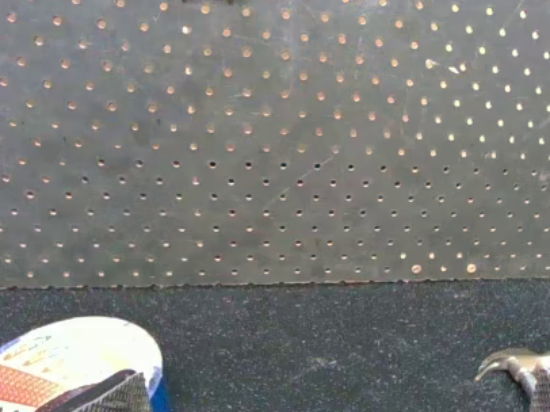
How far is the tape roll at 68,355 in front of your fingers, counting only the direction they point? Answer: 117 millimetres ahead.
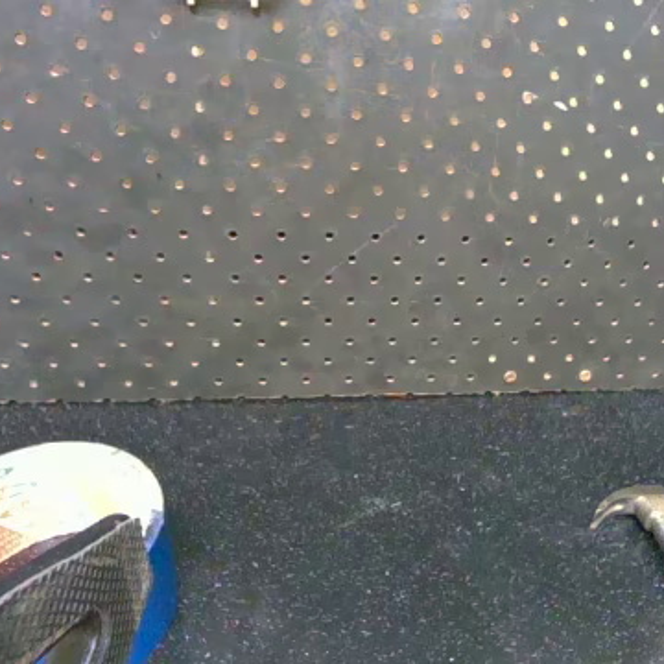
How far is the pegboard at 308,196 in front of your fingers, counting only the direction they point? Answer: 242 millimetres ahead.
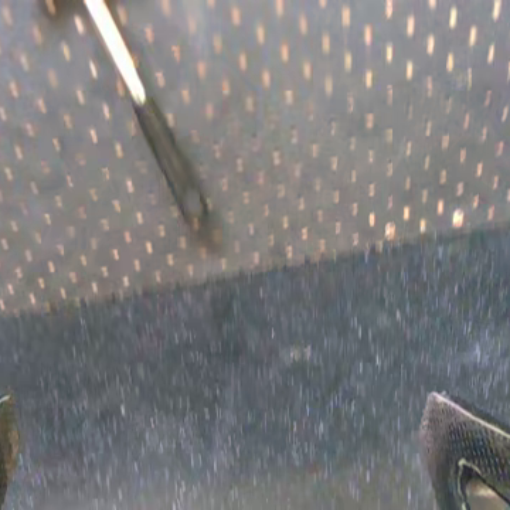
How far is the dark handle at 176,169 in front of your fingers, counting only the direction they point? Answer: 229 millimetres ahead.
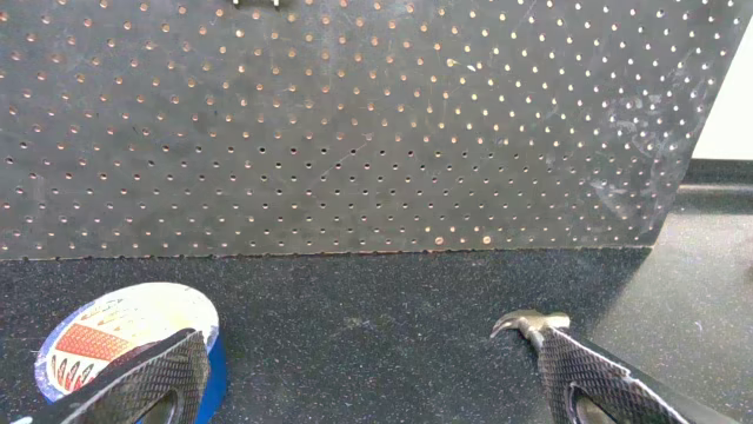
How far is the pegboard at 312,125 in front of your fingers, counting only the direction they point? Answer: 242 millimetres ahead.
